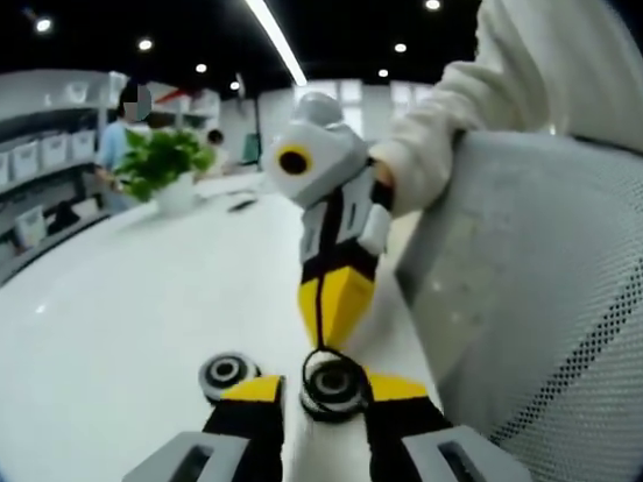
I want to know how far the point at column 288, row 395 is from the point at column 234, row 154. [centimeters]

519.6

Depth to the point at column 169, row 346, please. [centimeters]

17.9

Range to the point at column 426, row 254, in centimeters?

26.4

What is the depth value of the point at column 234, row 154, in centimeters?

465.4

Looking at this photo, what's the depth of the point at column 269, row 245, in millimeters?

393

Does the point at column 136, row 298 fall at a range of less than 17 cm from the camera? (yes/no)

No

